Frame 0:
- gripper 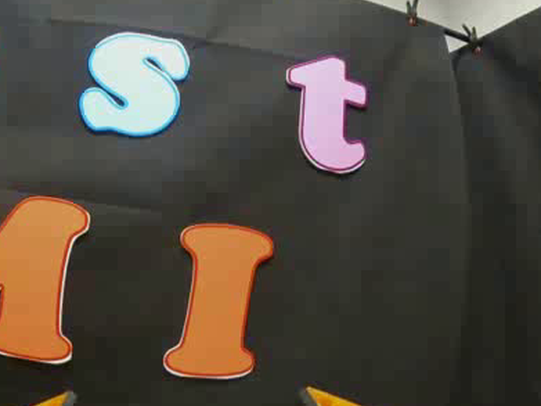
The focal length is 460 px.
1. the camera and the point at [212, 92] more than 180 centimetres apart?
no
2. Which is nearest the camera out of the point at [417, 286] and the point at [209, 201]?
the point at [209, 201]
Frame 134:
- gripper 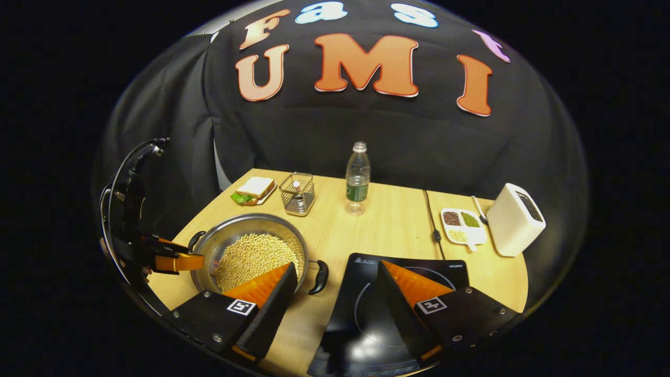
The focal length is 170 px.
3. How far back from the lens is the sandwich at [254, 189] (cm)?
52.7 centimetres
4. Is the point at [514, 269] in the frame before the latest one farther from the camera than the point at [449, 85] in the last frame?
yes
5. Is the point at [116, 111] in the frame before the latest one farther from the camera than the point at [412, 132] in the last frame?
yes
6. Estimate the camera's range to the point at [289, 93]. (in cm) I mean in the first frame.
86.1 centimetres
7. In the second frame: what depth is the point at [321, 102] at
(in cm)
51.4 centimetres
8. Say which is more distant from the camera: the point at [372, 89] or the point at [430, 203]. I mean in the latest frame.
the point at [430, 203]
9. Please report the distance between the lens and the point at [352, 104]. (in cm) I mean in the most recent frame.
49.7 centimetres
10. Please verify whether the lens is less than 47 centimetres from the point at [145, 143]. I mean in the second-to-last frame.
no
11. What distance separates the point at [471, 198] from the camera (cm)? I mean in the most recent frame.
56.2 centimetres
